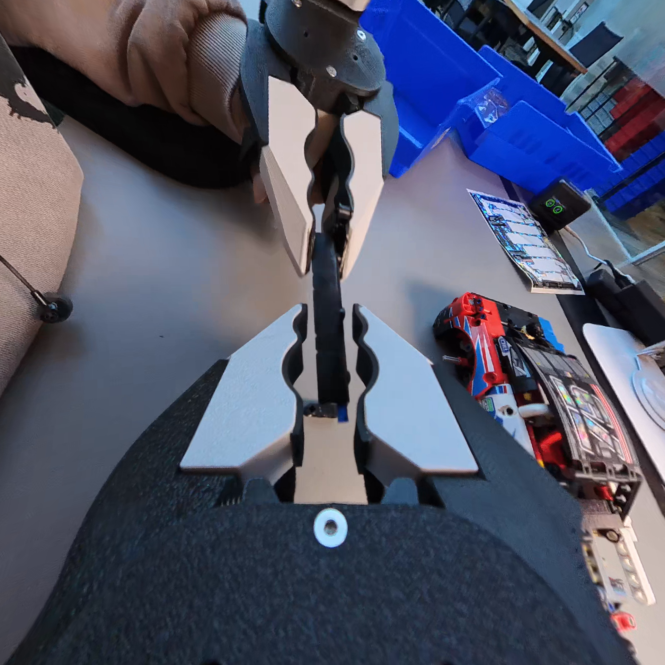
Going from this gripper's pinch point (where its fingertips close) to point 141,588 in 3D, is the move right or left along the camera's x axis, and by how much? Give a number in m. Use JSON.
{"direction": "left", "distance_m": 0.029}

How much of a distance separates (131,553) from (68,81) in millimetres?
313

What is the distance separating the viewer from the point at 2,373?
0.411ft

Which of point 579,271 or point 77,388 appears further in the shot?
point 579,271

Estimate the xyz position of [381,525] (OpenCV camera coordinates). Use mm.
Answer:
(9, 35, 50)

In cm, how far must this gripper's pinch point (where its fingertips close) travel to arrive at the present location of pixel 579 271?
55.9

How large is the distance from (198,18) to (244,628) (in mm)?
304

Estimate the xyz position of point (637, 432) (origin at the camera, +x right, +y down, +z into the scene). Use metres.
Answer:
(0.356, 0.117, 0.326)

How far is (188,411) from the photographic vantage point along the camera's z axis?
0.250 feet

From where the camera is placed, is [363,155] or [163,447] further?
[363,155]

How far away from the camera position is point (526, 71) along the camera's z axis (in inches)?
99.70

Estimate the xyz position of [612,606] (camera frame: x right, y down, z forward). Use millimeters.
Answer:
(180, 176, 179)

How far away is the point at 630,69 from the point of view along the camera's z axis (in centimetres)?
345.0

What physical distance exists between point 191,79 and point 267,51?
10.1cm

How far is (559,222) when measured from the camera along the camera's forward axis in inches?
20.27

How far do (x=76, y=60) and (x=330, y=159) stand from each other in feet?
0.643

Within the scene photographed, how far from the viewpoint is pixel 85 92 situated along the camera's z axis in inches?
8.08

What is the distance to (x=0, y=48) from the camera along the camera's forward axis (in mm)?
142

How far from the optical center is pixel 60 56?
7.81 inches

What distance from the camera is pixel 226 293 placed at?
201mm

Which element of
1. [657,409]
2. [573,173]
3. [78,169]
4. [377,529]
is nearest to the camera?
[377,529]

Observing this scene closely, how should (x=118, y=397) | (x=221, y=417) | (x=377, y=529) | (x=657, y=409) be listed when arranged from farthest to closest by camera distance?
(x=657, y=409), (x=118, y=397), (x=221, y=417), (x=377, y=529)

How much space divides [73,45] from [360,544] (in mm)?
329

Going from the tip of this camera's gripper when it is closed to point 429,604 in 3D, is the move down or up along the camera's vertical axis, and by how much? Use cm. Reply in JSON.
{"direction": "down", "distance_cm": 5.5}

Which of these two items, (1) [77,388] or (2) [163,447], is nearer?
(2) [163,447]

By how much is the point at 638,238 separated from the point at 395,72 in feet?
15.691

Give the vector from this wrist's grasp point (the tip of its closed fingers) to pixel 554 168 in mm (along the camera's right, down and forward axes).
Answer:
(414, -292, 368)
